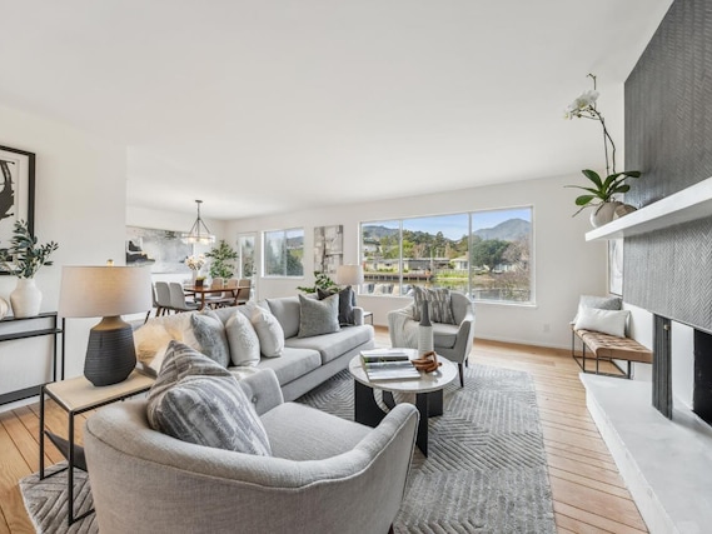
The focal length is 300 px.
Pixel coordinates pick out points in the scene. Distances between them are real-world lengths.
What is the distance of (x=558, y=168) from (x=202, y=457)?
4.44 meters

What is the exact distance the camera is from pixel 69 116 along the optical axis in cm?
258

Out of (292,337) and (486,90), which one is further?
(292,337)

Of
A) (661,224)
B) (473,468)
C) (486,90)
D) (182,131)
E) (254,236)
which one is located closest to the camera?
(661,224)

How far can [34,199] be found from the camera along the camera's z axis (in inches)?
99.5

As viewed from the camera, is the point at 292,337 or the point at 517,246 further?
the point at 517,246

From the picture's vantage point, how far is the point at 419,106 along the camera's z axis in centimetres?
233

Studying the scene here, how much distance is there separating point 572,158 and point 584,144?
389 millimetres

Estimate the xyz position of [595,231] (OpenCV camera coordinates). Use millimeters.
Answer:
(1545, -226, 1885)

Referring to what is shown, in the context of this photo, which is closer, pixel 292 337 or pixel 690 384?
pixel 690 384

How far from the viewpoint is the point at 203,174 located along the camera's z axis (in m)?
4.08

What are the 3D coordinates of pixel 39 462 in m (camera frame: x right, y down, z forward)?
(-1.80, 1.11, 1.78)

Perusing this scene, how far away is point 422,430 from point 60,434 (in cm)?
246

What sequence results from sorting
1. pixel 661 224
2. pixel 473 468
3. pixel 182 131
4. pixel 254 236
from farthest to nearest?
pixel 254 236 > pixel 182 131 > pixel 473 468 > pixel 661 224

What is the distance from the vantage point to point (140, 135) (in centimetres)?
290

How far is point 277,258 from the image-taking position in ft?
23.7

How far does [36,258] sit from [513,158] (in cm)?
453

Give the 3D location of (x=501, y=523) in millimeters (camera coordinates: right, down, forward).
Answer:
(671, 1178, 1359)

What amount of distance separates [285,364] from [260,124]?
2046 mm

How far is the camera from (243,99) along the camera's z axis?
227 centimetres

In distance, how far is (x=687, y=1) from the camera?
51.0 inches

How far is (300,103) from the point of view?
231cm

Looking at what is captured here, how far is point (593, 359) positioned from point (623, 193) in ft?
8.10
